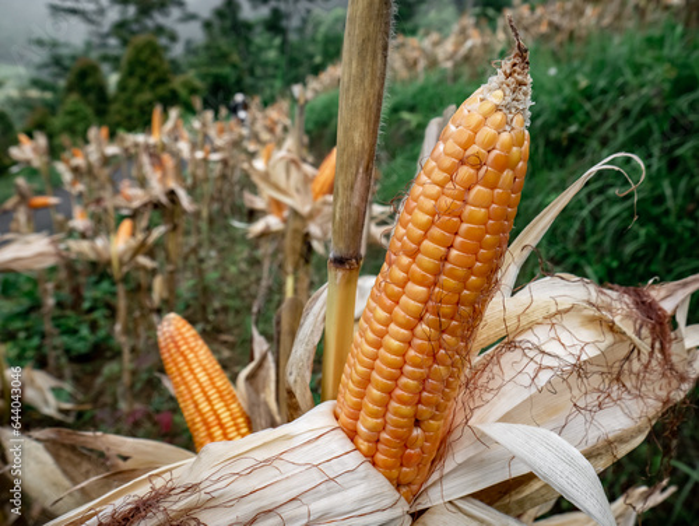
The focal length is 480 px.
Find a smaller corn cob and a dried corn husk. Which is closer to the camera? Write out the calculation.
Smaller corn cob: pixel (200, 385), depth ≈ 39.1 cm
Dried corn husk: pixel (122, 251), depth ≈ 98.2 cm
Compare the depths: 39.1 < 98.2
Closer to the camera: smaller corn cob
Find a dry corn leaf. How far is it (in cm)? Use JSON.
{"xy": [118, 448], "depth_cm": 38.4}
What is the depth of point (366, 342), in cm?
27.6
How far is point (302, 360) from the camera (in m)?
0.333
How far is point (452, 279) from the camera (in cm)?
25.4
